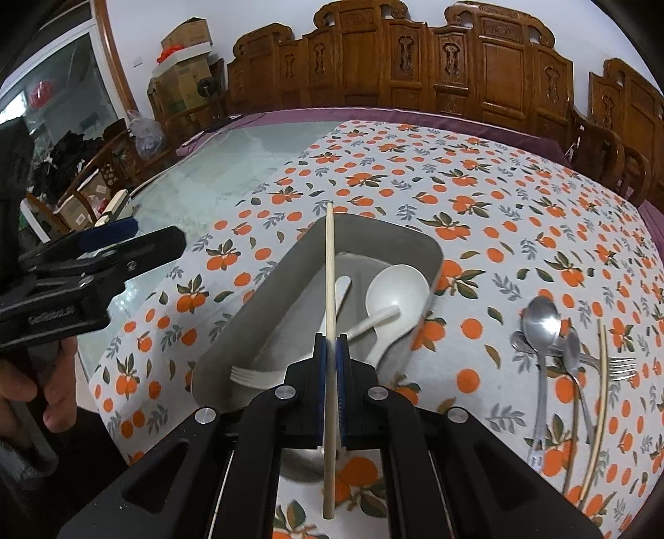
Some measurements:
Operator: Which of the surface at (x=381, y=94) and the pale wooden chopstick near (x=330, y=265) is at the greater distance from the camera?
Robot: surface at (x=381, y=94)
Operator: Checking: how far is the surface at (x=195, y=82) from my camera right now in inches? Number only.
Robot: 48.1
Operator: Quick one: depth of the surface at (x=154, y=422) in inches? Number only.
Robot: 7.2
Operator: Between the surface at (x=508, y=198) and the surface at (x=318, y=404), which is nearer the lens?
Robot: surface at (x=318, y=404)
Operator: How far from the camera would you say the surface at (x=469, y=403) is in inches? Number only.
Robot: 6.3
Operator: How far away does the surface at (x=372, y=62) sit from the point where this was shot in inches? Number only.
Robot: 35.8
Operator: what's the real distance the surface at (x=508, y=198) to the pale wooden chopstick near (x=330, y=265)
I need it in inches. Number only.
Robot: 12.9
